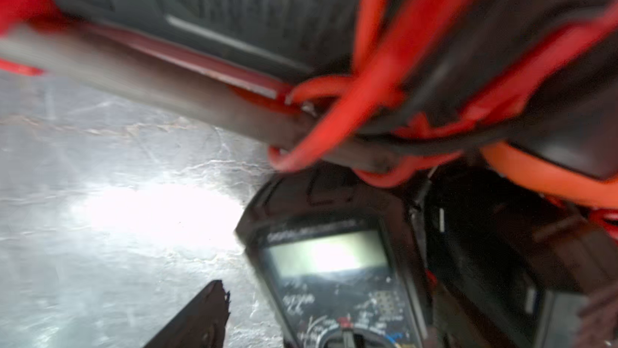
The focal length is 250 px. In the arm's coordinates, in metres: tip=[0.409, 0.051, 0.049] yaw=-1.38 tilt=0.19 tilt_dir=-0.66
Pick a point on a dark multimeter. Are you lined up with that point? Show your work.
Dark multimeter: at (326, 235)
Spot straight below the gripper: (327, 295)
Offset right in the picture ≈ 0.000 m
Offset up in the picture ≈ 0.025 m
Picture right, in the arm's axes = (cos(yaw), sin(yaw)) = (cos(-1.38), sin(-1.38)) = (0.190, -0.982)
Picture up, in the arm's axes = (-sin(yaw), cos(yaw)) = (0.982, 0.190)
Move = offset right × picture right + offset up × picture up = 0.000 × (0.190, -0.982) + 0.025 × (0.982, 0.190) = (0.025, 0.005) m
Target = tip + move = (0.409, 0.051) + (0.025, 0.005) = (0.434, 0.056) m
Length of the move = √(0.025² + 0.005²) = 0.025 m
Lined up (within 0.02 m)? 0.025 ≥ 0.02, so no
